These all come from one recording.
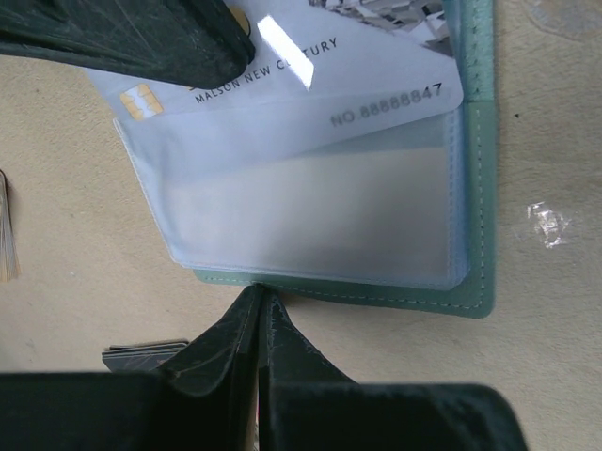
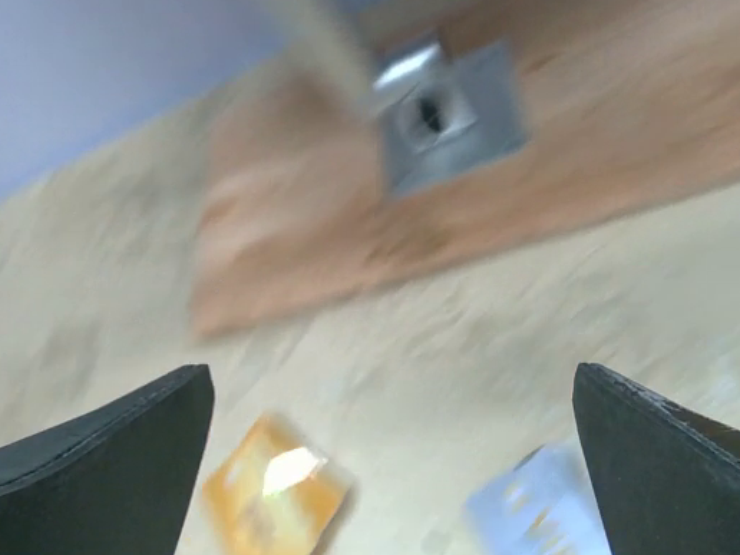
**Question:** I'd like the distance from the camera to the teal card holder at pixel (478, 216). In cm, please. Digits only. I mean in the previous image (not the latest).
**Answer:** 9.7

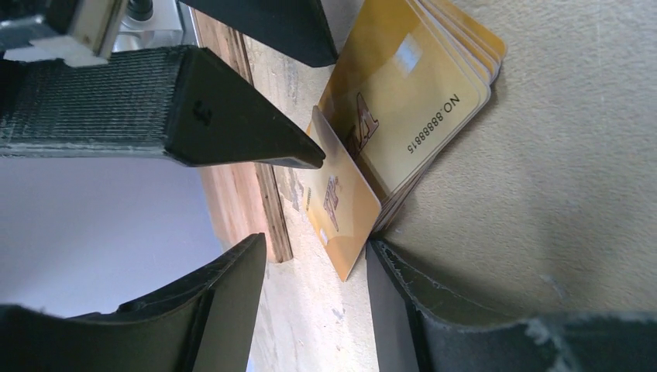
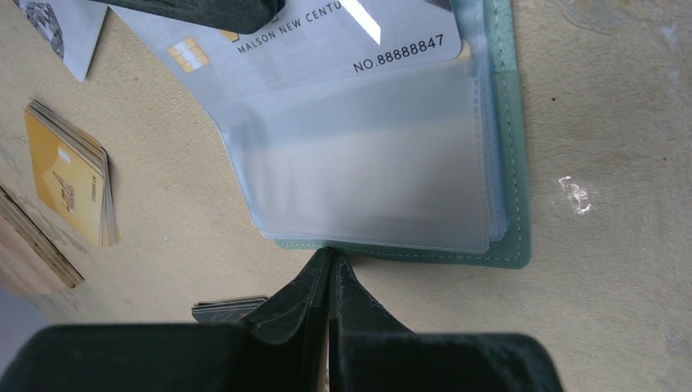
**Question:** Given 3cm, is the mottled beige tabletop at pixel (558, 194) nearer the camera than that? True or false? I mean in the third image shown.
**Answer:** false

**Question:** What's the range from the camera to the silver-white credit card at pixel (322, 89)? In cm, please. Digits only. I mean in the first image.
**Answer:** 9.2

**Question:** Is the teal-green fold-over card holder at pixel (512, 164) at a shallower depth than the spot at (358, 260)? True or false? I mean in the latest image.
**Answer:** true

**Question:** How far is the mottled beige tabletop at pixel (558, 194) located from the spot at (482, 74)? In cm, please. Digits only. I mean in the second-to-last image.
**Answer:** 3.5

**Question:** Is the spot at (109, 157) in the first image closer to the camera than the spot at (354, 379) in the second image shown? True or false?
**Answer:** true

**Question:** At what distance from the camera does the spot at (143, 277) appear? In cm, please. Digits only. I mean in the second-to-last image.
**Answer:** 43.8

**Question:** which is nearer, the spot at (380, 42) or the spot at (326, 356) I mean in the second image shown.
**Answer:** spot at (326, 356)

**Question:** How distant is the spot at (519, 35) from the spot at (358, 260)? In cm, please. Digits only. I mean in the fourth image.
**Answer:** 9.8

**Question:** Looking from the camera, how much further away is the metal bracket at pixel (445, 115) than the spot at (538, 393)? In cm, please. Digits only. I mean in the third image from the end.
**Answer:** 6.2

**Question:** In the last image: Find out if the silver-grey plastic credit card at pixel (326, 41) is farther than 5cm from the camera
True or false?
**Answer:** true

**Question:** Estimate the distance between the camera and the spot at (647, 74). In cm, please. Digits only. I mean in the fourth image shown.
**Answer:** 7.6

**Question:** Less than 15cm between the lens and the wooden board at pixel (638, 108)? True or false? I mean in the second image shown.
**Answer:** false

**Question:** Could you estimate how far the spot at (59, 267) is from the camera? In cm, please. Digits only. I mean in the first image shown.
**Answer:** 20.8

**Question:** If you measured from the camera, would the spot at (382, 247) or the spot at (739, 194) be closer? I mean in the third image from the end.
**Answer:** spot at (739, 194)

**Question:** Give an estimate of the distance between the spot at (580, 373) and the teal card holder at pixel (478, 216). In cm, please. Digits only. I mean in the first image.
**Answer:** 5.9

